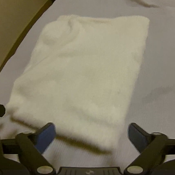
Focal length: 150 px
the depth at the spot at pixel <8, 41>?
The depth is 139.5 centimetres.
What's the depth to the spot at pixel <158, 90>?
Around 28.1 centimetres.
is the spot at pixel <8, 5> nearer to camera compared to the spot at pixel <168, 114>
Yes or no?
No
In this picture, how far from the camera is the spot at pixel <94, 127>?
Maybe 22.4 centimetres.
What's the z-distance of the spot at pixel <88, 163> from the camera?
Around 24.4 centimetres.
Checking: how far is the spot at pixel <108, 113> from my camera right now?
I'd estimate 23.4 centimetres.
